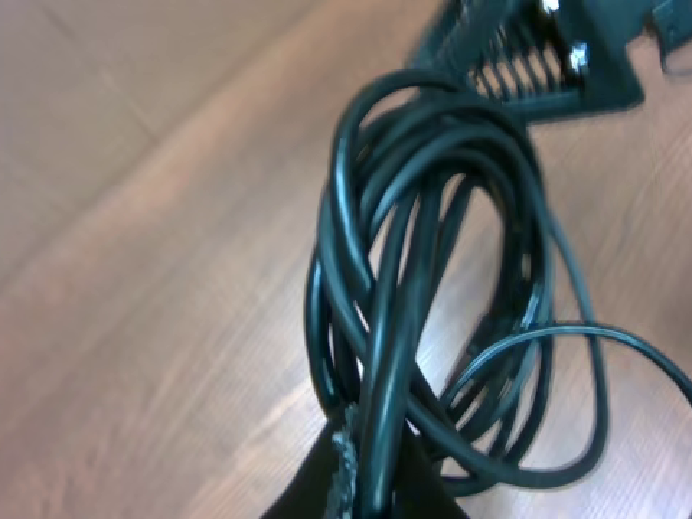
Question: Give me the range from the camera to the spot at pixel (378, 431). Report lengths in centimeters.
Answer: 8 cm.

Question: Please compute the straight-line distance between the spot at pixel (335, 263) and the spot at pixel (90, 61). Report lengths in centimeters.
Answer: 57 cm.

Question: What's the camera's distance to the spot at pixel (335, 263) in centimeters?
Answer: 9 cm.

